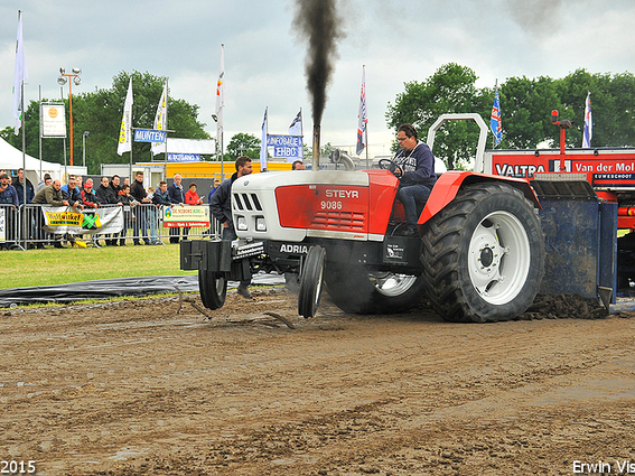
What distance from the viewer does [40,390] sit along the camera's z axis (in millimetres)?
4389

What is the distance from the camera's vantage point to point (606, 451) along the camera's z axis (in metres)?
3.36

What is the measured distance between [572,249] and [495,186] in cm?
114

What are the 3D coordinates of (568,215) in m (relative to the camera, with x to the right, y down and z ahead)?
(2.62, -0.23, 7.62)

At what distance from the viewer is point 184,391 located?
4369 mm

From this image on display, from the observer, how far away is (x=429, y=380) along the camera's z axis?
15.4ft

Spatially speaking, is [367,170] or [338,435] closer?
[338,435]

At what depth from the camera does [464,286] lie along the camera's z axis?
22.0 feet

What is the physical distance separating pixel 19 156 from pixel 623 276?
24.5 m

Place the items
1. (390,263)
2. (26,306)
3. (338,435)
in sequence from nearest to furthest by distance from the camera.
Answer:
(338,435)
(390,263)
(26,306)

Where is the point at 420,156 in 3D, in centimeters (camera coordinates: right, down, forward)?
(100, -80, 710)

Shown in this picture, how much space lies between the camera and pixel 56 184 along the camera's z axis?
16956 millimetres

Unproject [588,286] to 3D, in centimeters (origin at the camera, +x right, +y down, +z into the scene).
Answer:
(276, 49, 743)

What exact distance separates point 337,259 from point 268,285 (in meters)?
4.36

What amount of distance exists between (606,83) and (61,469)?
56114 millimetres

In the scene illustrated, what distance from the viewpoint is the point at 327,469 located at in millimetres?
3111

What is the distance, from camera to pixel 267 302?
8904mm

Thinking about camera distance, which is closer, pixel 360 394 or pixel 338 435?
pixel 338 435

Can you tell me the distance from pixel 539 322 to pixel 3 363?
4856 millimetres

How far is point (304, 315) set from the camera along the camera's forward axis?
20.8 ft

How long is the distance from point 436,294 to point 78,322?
11.8ft

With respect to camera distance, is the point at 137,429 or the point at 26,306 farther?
the point at 26,306

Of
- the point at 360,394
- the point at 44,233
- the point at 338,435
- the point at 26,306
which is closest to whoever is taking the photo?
the point at 338,435
